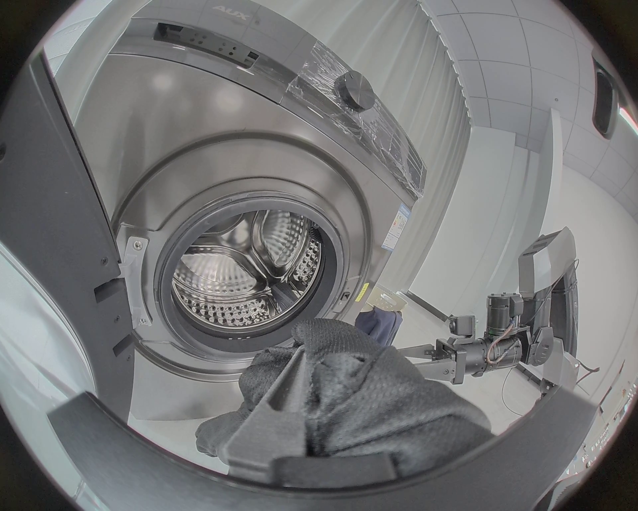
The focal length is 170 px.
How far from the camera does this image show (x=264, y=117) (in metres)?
0.148

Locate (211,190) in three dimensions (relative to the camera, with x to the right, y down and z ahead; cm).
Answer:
(-11.6, -7.1, 16.2)

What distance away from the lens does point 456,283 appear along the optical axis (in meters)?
1.840

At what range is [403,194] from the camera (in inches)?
13.18

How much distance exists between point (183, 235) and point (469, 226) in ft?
8.680

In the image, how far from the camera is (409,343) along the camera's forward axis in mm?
1168

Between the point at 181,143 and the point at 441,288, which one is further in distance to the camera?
the point at 441,288

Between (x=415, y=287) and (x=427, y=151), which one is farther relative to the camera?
(x=415, y=287)

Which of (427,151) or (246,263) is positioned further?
(427,151)

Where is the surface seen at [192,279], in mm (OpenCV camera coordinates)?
(-375, 71, 440)

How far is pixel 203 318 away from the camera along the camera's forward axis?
1.005 feet

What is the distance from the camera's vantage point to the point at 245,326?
36.5cm

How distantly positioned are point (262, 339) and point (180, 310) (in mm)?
183

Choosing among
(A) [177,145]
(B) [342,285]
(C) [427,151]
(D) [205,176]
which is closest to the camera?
(A) [177,145]

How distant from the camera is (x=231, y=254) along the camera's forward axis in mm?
487

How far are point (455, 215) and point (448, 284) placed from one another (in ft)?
3.005

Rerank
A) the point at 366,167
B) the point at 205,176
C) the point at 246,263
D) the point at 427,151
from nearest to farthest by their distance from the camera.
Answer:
the point at 205,176 < the point at 366,167 < the point at 246,263 < the point at 427,151

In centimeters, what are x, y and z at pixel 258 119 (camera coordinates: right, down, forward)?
(-6.2, -14.2, 14.6)

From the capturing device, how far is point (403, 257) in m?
1.774

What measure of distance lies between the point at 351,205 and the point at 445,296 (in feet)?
7.857

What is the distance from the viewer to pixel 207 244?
17.14 inches

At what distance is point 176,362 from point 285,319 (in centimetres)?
25.0

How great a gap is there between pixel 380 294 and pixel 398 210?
2.564ft
